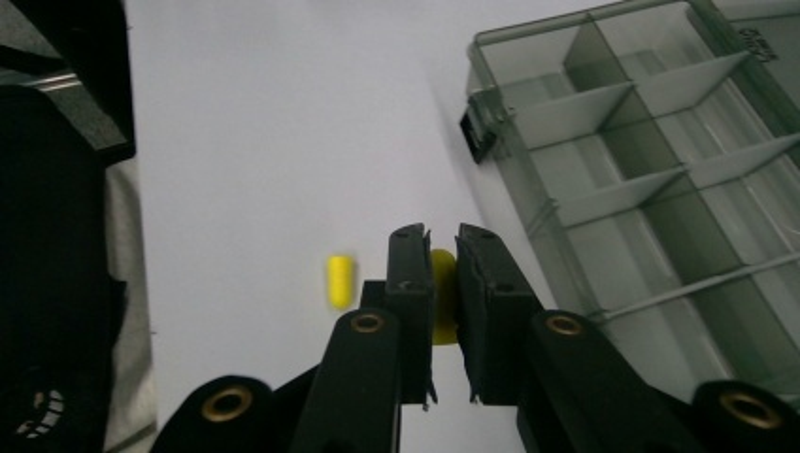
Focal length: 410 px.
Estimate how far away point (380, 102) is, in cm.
24.4
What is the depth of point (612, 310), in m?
0.18
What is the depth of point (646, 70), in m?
0.25
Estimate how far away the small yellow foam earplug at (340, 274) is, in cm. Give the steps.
True span ≈ 2.5 cm
Edge pixels: (340, 255), (340, 308)
Span in the image = 308 − 255 = 53 px
Depth = focal length × true span / span in the image = 410 × 2.5 / 53 = 19.3 cm
